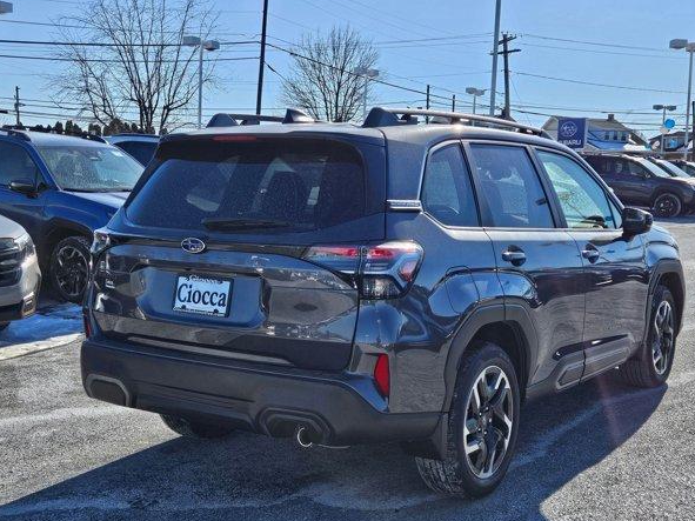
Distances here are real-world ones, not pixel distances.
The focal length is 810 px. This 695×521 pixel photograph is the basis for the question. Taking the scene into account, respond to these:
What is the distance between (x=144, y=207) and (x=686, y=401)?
3871 mm

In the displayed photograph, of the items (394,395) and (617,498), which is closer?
(394,395)

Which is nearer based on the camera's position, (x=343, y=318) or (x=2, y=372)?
(x=343, y=318)

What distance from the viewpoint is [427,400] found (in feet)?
11.2

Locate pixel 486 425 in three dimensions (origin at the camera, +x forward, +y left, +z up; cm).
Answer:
(389, -67, -79)

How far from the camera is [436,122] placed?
425cm

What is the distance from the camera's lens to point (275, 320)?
3348 millimetres

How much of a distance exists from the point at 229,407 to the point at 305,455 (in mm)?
1169

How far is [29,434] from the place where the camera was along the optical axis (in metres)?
4.71

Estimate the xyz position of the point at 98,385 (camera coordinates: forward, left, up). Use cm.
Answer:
(376, 116, -58)

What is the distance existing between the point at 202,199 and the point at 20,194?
616 cm

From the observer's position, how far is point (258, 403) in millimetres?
3308

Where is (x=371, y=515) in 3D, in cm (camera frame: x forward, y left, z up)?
(368, -11, -116)

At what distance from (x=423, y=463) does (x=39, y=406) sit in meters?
2.81

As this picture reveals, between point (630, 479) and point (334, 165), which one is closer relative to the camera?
point (334, 165)

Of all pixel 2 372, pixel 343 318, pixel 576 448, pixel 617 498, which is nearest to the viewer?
pixel 343 318

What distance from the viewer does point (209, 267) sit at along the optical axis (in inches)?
137

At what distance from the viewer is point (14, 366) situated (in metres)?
6.30

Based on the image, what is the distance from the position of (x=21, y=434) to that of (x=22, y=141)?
552cm

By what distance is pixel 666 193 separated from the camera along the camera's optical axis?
23333 millimetres

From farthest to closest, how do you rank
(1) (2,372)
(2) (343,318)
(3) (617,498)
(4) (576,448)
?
(1) (2,372) > (4) (576,448) > (3) (617,498) > (2) (343,318)

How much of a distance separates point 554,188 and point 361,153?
168 centimetres

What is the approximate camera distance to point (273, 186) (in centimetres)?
356
